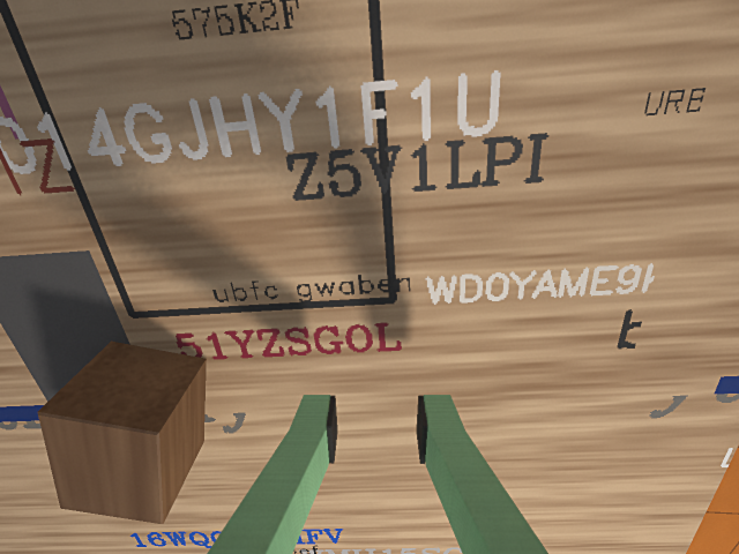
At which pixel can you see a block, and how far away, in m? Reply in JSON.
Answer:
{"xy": [126, 432], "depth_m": 0.132}

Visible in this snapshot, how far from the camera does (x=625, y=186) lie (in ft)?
0.43

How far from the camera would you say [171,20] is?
0.11m

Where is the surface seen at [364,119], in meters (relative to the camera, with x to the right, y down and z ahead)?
(-0.002, -0.050, 0.123)

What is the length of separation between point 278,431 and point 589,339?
0.14 metres

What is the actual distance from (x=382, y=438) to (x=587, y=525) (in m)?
0.13

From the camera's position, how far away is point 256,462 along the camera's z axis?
0.20 metres

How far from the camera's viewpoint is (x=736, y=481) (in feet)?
0.64

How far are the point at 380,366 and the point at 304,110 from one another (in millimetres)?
105

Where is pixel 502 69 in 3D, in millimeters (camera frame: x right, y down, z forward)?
(40, -62, 116)

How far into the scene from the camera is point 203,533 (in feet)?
0.74

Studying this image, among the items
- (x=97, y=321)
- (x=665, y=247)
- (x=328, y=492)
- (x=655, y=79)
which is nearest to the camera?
(x=655, y=79)

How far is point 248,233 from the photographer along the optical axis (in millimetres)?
142

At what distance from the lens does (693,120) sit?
0.12 meters

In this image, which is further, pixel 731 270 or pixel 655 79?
pixel 731 270

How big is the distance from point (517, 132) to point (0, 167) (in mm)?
175

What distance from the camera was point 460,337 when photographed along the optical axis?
160 mm

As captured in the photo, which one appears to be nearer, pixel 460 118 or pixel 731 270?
pixel 460 118
